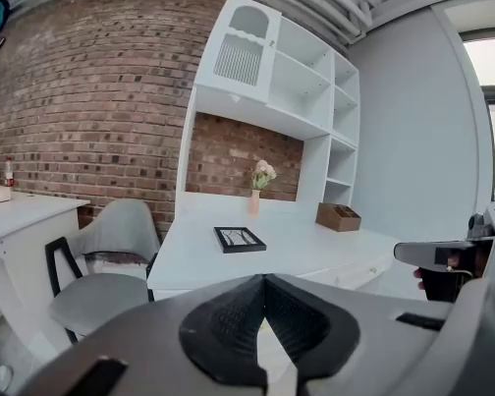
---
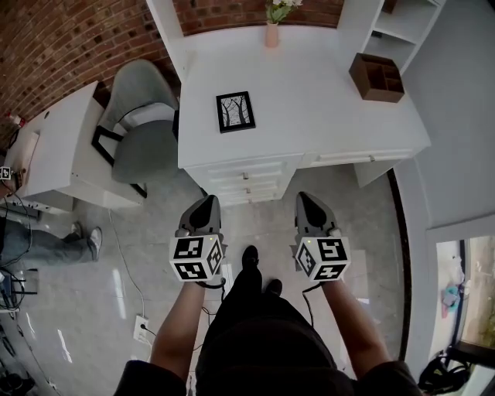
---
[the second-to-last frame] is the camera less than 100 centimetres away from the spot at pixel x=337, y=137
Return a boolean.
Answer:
true
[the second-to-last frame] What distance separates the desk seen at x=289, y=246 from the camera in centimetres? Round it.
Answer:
42 centimetres
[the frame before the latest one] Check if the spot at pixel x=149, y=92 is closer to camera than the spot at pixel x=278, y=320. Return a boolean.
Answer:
false
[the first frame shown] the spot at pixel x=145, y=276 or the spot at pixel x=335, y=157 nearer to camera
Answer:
the spot at pixel x=145, y=276
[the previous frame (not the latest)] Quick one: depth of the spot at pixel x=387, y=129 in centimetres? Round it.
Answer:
79 centimetres
